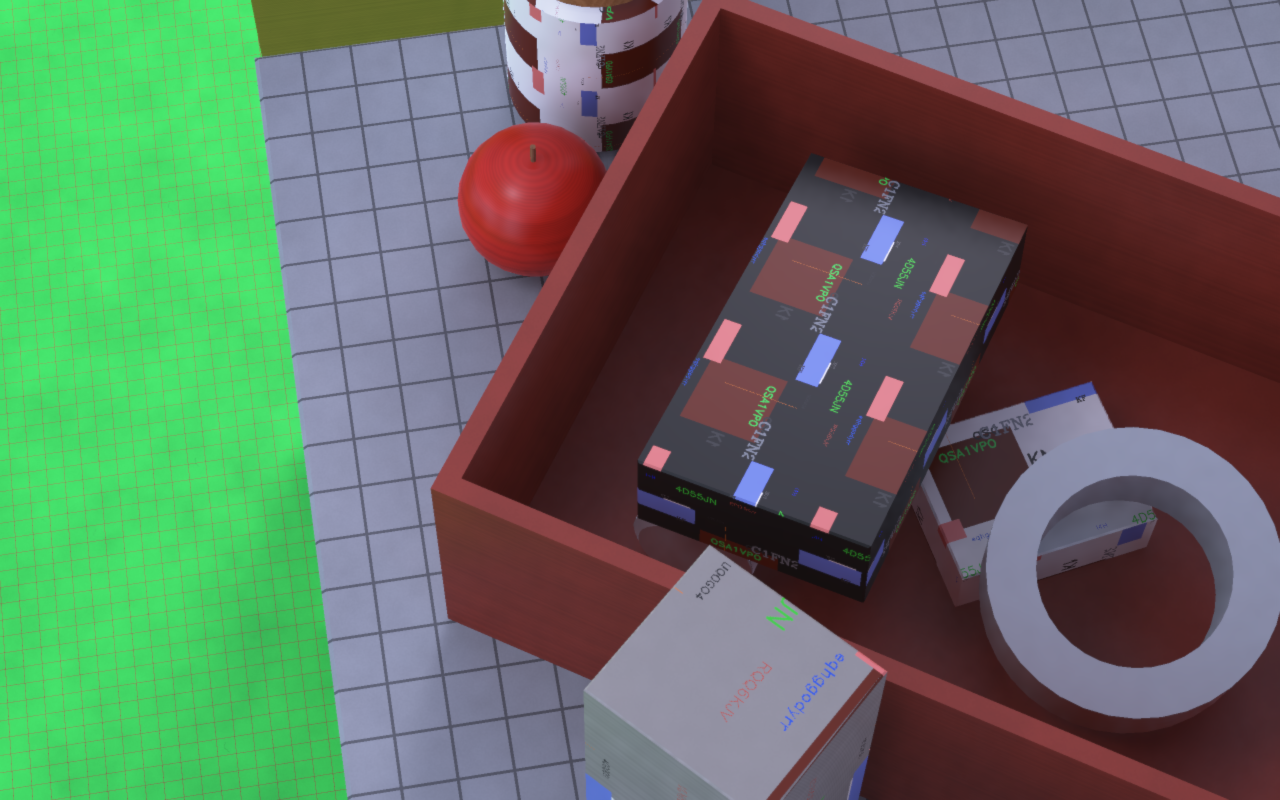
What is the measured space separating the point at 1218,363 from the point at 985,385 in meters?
0.103

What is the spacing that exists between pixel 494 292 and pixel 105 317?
3.334 feet

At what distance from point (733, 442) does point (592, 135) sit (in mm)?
232

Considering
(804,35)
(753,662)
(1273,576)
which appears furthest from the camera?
(804,35)

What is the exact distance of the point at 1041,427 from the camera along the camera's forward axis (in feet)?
3.688

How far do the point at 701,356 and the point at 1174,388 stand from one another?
0.777 feet

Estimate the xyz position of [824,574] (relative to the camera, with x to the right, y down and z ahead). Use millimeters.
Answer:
(71, 67, 1026)

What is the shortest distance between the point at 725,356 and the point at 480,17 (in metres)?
0.675

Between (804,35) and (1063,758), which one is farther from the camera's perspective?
(804,35)

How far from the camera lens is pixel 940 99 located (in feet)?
3.622

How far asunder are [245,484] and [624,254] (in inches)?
39.31

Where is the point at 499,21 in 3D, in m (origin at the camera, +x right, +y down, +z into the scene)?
(-0.088, -0.238, 1.685)

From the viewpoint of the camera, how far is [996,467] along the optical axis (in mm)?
1115

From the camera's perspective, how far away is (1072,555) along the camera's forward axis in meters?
1.108

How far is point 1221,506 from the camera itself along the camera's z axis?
1044 mm

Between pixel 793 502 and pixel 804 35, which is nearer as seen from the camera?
pixel 793 502

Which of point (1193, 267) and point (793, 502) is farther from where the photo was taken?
point (1193, 267)

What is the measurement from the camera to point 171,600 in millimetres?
2021

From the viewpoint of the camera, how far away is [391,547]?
3.706ft

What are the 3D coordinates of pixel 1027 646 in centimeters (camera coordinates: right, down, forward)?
(15.0, 9.5, 103.6)

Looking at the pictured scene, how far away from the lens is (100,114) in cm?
223.3

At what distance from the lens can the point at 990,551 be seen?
1046 mm

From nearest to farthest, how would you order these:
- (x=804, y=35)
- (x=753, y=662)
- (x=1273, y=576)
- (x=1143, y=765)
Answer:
(x=753, y=662) < (x=1143, y=765) < (x=1273, y=576) < (x=804, y=35)
